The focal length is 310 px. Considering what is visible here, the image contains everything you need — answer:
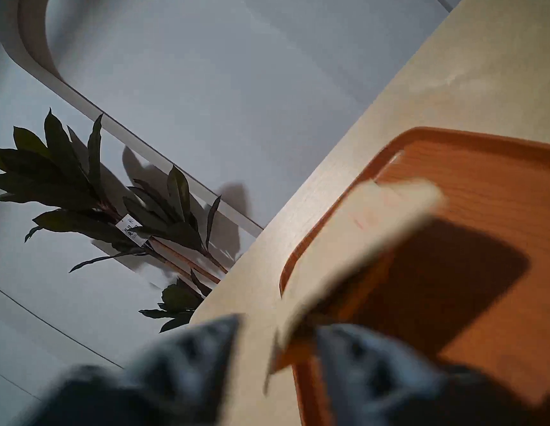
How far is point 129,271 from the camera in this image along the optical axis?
1.68 m

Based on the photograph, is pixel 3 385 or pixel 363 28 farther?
pixel 3 385

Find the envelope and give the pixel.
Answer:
(363, 234)

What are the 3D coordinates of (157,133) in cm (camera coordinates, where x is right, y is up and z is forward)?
(-56.1, 38.6, 147.4)

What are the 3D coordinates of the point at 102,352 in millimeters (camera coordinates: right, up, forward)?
(-1110, -883, 1834)

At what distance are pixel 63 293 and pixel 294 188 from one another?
1476 millimetres

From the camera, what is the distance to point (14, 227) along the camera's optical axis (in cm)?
156.6

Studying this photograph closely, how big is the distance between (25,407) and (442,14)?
123.22 inches

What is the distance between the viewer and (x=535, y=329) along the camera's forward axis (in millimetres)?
88

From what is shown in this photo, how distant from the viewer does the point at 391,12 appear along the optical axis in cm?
121.9

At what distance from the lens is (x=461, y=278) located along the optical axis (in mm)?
129

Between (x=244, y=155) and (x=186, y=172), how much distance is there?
0.30 metres

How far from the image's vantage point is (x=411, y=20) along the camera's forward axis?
1229 millimetres

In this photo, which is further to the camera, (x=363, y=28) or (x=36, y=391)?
(x=36, y=391)

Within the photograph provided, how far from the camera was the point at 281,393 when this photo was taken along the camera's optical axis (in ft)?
0.62

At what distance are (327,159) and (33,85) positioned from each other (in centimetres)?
142.1

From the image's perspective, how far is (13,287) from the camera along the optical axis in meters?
1.67

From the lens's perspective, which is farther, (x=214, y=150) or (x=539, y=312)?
(x=214, y=150)
